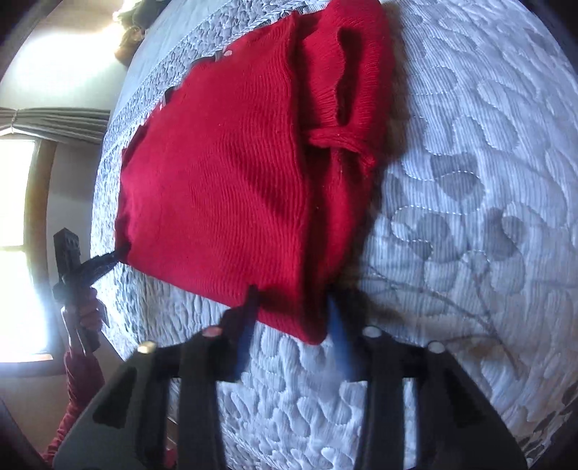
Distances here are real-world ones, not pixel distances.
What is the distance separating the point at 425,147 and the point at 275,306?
11.4 cm

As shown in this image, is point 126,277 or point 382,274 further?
point 126,277

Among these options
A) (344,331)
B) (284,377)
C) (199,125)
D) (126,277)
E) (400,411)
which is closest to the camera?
(400,411)

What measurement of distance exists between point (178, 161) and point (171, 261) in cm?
10.2

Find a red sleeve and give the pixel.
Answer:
(80, 380)

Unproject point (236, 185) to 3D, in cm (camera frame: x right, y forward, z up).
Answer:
(-3.5, 13.7, 3.4)

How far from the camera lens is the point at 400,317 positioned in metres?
0.09

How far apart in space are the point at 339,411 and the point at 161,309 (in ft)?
0.81

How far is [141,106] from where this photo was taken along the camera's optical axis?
366mm

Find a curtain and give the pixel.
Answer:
(63, 124)

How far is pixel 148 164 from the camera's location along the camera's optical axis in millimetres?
249

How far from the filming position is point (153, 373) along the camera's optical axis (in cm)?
5.3

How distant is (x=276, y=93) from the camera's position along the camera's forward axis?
115 mm

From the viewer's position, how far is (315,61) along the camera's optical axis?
0.10 metres

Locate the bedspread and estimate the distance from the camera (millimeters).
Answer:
(470,181), 72 millimeters

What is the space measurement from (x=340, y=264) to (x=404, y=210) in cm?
4.1

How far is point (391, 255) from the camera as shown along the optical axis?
9.7 cm

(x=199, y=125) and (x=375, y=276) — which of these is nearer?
(x=375, y=276)

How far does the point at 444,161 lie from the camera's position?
8.0 cm

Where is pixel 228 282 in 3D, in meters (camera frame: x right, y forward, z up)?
(-0.043, 0.148, -0.030)
